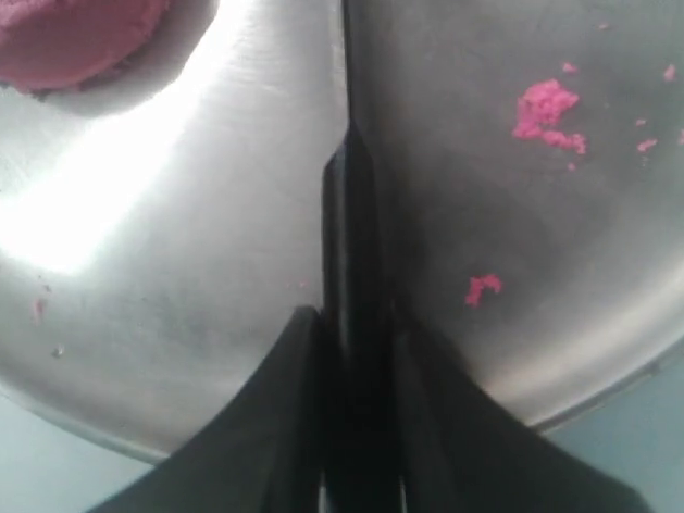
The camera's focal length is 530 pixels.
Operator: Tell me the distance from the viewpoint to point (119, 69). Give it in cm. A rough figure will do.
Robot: approx. 13 cm
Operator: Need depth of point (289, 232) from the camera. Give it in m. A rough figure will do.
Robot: approx. 0.13 m
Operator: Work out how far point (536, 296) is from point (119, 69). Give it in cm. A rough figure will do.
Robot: approx. 12 cm
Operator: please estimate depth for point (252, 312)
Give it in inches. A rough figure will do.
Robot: approx. 5 in
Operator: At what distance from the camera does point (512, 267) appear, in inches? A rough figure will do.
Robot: approx. 5 in
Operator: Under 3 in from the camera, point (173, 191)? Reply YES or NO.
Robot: NO
